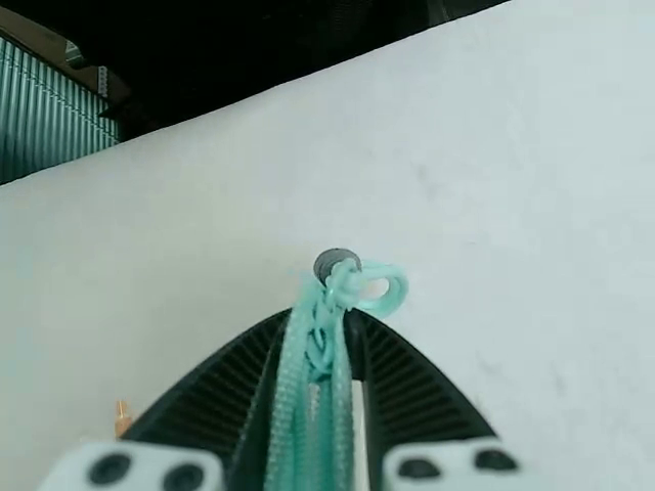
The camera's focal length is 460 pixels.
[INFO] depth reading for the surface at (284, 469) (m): 0.106
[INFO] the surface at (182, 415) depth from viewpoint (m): 0.085
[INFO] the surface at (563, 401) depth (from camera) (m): 0.270
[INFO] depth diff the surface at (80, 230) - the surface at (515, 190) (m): 0.083
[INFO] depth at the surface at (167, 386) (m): 0.333
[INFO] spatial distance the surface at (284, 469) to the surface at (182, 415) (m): 0.033
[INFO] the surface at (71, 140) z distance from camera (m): 0.941
